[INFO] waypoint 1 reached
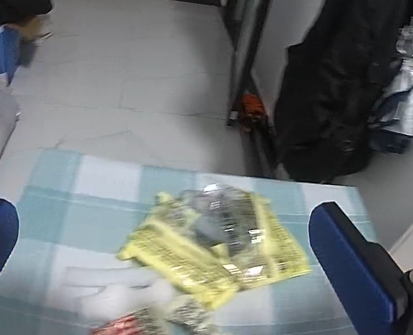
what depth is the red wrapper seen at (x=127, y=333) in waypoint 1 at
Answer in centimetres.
Roughly 25.8 centimeters from the viewpoint.
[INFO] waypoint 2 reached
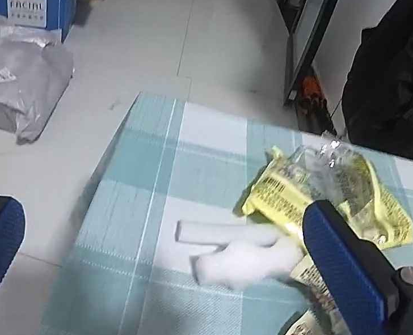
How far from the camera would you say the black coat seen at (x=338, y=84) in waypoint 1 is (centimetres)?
52.4 centimeters or so.
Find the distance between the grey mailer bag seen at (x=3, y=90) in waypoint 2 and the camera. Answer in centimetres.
About 71.7 centimeters.
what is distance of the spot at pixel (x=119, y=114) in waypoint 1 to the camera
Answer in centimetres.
I'd estimate 116.6 centimeters.
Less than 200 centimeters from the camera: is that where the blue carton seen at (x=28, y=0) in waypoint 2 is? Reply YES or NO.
YES
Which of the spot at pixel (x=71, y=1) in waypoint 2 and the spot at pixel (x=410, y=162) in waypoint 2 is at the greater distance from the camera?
That's the spot at pixel (x=71, y=1) in waypoint 2.
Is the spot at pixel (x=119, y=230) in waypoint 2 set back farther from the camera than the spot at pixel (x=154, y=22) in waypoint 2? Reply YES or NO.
NO
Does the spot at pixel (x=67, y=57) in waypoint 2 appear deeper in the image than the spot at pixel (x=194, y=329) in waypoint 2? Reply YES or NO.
YES
